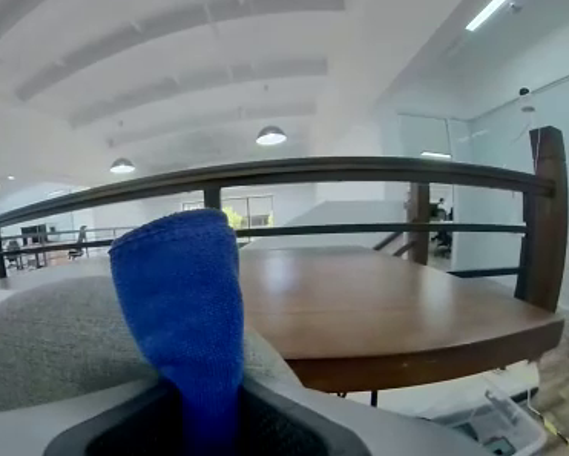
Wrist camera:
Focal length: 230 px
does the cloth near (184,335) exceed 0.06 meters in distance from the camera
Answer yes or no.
Yes.

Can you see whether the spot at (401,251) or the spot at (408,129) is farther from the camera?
spot at (408,129)

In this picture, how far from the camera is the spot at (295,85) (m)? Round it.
4.6

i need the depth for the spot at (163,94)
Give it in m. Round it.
3.9

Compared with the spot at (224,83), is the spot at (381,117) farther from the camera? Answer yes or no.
No.

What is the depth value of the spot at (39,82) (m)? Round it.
2.3

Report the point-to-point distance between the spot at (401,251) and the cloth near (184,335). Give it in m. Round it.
2.5

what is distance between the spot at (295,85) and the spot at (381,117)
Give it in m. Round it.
2.1

